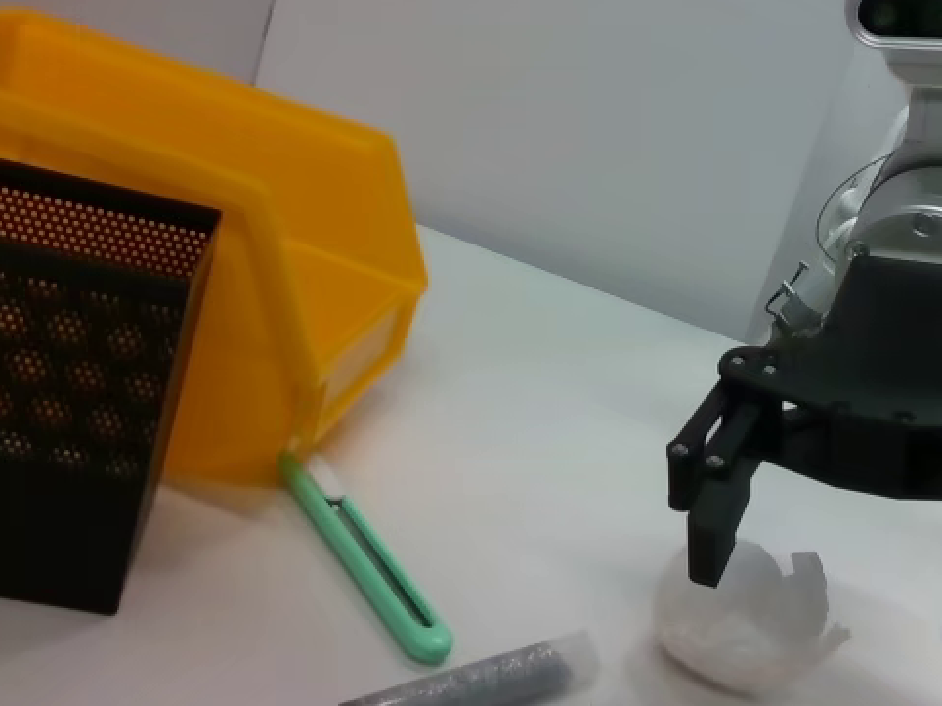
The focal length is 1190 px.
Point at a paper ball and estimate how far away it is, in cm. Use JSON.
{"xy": [745, 622], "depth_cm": 42.5}
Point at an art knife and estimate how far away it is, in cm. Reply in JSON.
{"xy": [364, 560], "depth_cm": 41.1}
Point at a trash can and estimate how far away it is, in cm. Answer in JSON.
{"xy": [258, 247], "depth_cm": 40.4}
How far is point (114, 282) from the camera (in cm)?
32.7
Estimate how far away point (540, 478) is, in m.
0.529
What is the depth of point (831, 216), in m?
2.121
